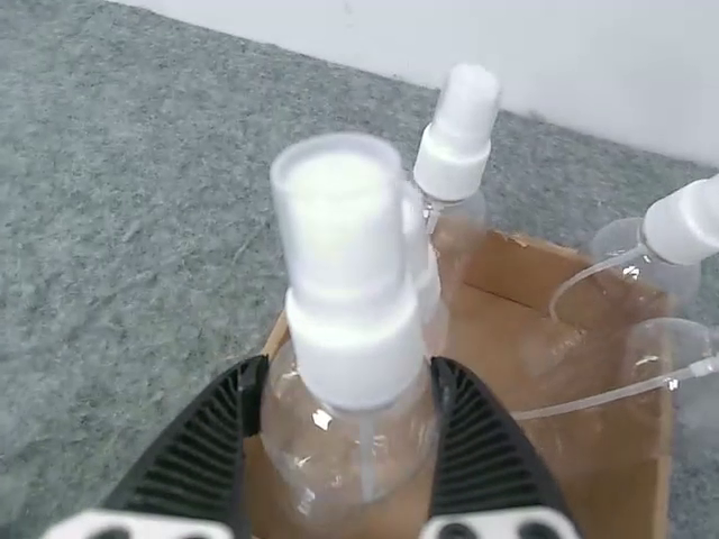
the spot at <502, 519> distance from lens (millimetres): 82
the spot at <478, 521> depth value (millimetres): 82
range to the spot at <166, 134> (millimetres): 329
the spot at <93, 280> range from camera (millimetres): 274
